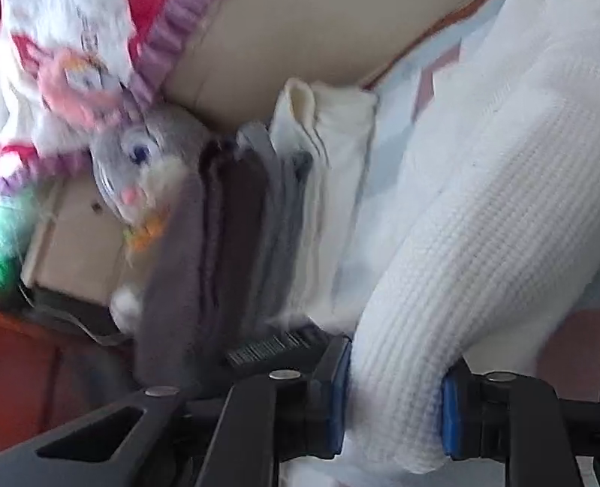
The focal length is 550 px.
Do you see a white waffle-knit garment anywhere? Return a boolean. true
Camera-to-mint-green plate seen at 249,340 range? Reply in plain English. I can't find the mint-green plate in this picture.
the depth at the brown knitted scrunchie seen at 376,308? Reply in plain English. I can't spot any brown knitted scrunchie.
